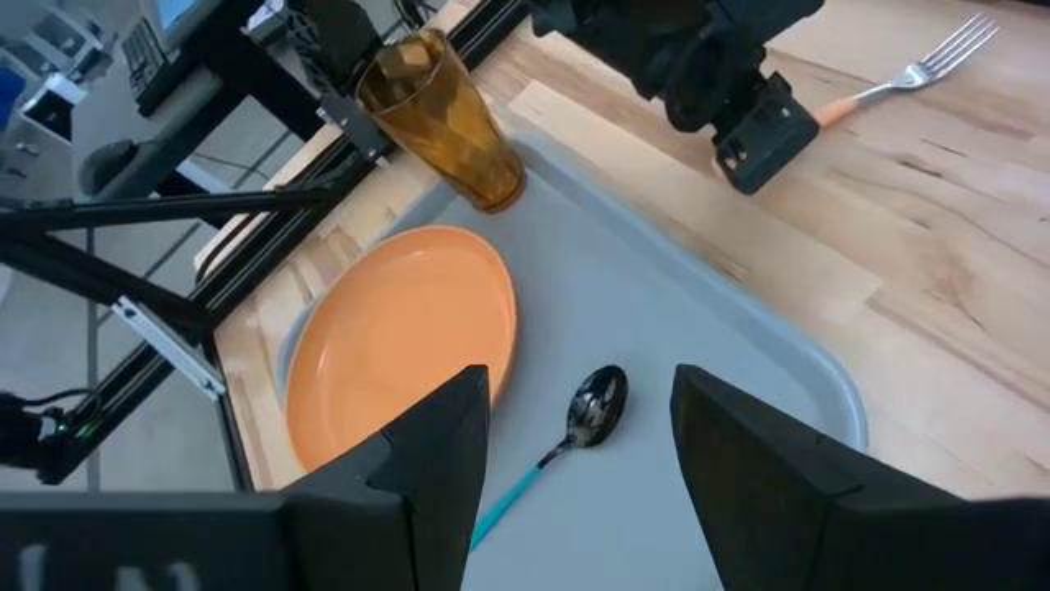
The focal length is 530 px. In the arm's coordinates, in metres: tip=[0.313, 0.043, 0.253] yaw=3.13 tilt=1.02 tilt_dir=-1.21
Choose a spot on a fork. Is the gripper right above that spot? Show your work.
Fork: at (919, 74)
Going straight down, the gripper lands at: (785, 537)
Error right in the image ≈ 0.165 m
Error up in the image ≈ 0.305 m
Image right, in the arm's axes = (cos(yaw), sin(yaw)) = (cos(3.13), sin(3.13)) = (-1.000, 0.012)
Image up, in the arm's axes = (-sin(yaw), cos(yaw)) = (-0.012, -1.000)
Move = error right × image right + error up × image up = 0.165 × (-1.000, 0.012) + 0.305 × (-0.012, -1.000) = (-0.169, -0.303) m
Target = tip + move = (0.313, 0.043) + (-0.169, -0.303) = (0.144, -0.260) m
Length of the move = √((-0.169)² + (-0.303)²) = 0.347 m
Lined up (within 0.02 m)? 0.347 ≥ 0.02, so no
